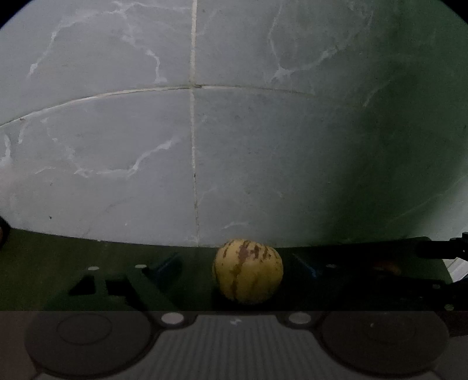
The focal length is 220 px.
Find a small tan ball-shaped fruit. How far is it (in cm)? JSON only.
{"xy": [247, 269], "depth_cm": 13.3}
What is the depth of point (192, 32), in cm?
8.7
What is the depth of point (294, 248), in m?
0.209
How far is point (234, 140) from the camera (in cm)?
13.5
